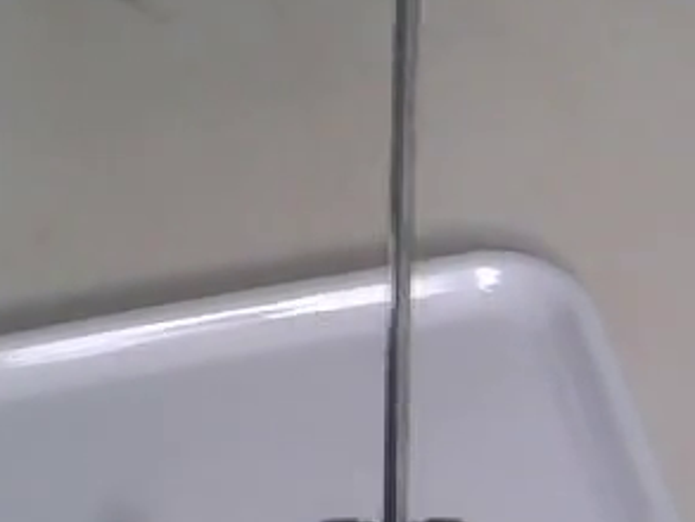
in the picture how much farther away the surface at (617, 58) is than the surface at (494, 304)
A. 156mm
B. 25mm
C. 46mm
D. 85mm
Answer: D
Range to the surface at (672, 205)?
A. 650mm
B. 396mm
Answer: B
Straight-line distance, the surface at (494, 304) to the surface at (181, 409)?
A. 102mm
B. 10mm
C. 21mm
D. 47mm
Answer: A
Could you estimate how far the surface at (181, 409) is from the camera?
A. 348mm
B. 608mm
Answer: A
From this vantage point, how far off is the surface at (93, 288)?
A. 109mm
B. 205mm
C. 386mm
Answer: C
Quick one: depth of the surface at (269, 221)?
A. 199mm
B. 401mm
Answer: B
I need to know: is the surface at (164, 352) over 900mm from the camera?
A. No
B. Yes
Answer: A
